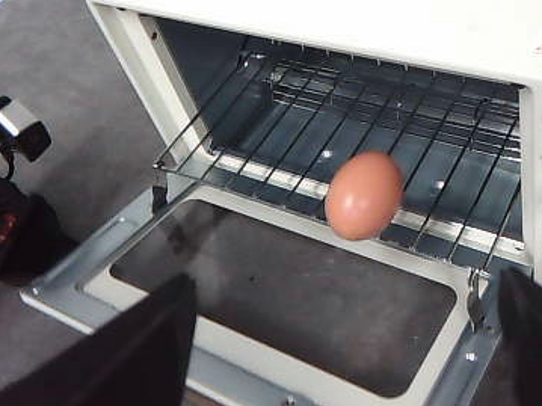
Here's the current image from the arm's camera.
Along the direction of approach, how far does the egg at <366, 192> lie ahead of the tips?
roughly 25.7 cm
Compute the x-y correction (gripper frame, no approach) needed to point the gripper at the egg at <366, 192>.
1.2 cm to the right, 10.8 cm down
